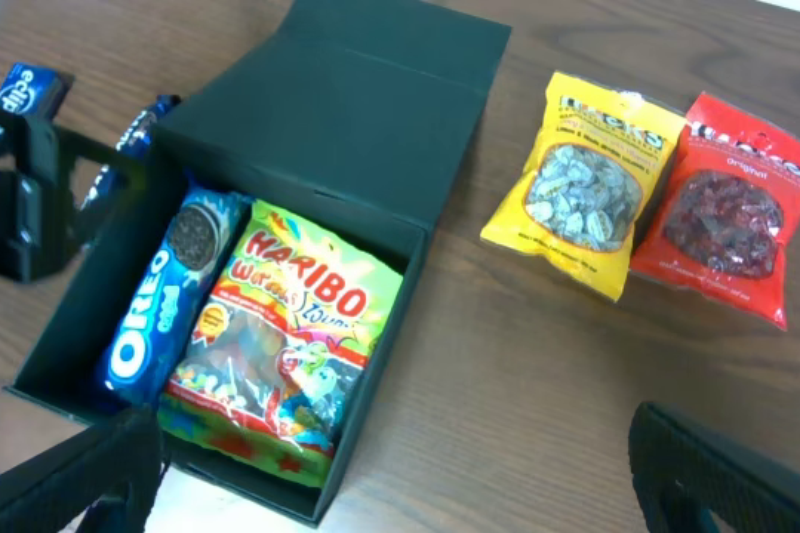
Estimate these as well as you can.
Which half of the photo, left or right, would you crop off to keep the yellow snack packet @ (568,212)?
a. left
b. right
a
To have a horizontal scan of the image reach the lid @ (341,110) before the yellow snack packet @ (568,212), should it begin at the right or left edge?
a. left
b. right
a
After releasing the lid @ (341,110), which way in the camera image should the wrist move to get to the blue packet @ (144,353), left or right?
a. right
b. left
b
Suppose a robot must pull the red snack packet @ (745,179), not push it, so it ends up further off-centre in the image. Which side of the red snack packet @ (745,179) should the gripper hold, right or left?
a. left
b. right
b
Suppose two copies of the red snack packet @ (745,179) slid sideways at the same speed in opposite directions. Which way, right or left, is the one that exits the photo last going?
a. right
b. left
b
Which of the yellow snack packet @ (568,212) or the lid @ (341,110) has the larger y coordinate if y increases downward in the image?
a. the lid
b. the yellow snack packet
b
